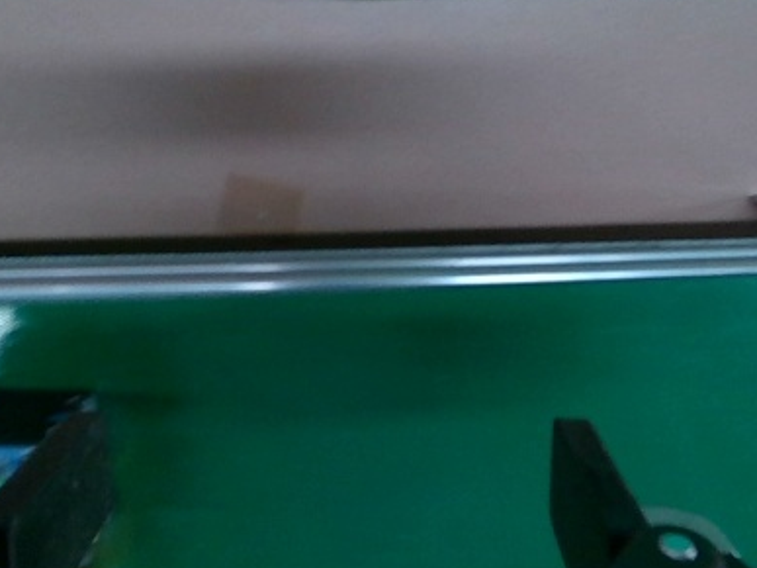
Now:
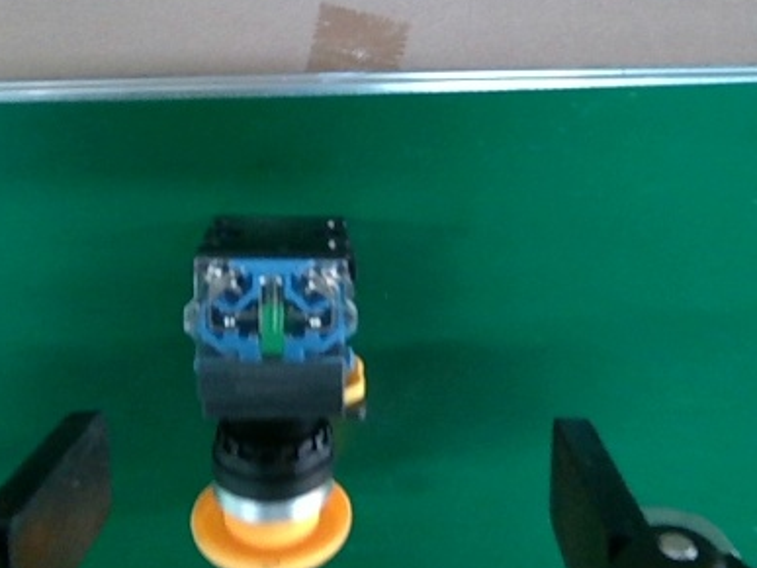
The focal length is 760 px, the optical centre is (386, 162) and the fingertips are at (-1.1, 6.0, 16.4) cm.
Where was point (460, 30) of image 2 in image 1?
[348, 193]
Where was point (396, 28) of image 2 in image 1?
[292, 193]
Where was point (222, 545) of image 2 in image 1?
out of view
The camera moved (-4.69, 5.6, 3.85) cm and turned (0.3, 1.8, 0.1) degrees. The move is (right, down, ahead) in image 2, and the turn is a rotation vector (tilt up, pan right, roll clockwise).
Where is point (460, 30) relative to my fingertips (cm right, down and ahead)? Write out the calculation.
Match in image 1: (348, 193)
Lens distortion: small
With the camera's turn undone = (348, 193) rotated by (-0.3, -1.8, -0.1) degrees = (324, 197)
Parallax in y = 197 - 30 = 167 px
Pixels from centre = 197 - 162 = 35 px
Depth = (focal length · move down - pixels from centre · move ahead) / parallax = (760 · 5.6 - 35 · 3.85) / 167 = (4256 - 134.75) / 167 = 4121.25 / 167 = 24.7 cm
Right of the camera = (x - centre x) · depth / focal length = (460 - 386) · 24.7 / 760 = 2.4 cm
Down from the camera = (y - centre y) · depth / focal length = (30 - 162) · 24.7 / 760 = -4.3 cm
Offset = (right, down, depth) - fingertips = (2.4, -4.3, 24.7) - (-1.1, 6.0, 16.4) = (3.5, -10.3, 8.3) cm
Between the fingers? no
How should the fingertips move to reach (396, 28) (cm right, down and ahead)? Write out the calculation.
Match in image 1: (292, 193)
Lens distortion: small
With the camera's turn undone = (292, 193) rotated by (-0.3, -1.8, -0.1) degrees = (268, 197)
Parallax in y = 197 - 28 = 169 px
Pixels from centre = 197 - 162 = 35 px
Depth = (focal length · move down - pixels from centre · move ahead) / parallax = (760 · 5.6 - 35 · 3.85) / 169 = (4256 - 134.75) / 169 = 4121.25 / 169 = 24.4 cm
Right of the camera = (x - centre x) · depth / focal length = (396 - 386) · 24.4 / 760 = 0.3 cm
Down from the camera = (y - centre y) · depth / focal length = (28 - 162) · 24.4 / 760 = -4.3 cm
Offset = (right, down, depth) - fingertips = (0.3, -4.3, 24.4) - (-1.1, 6.0, 16.4) = (1.4, -10.3, 8.0) cm
Between the fingers? no
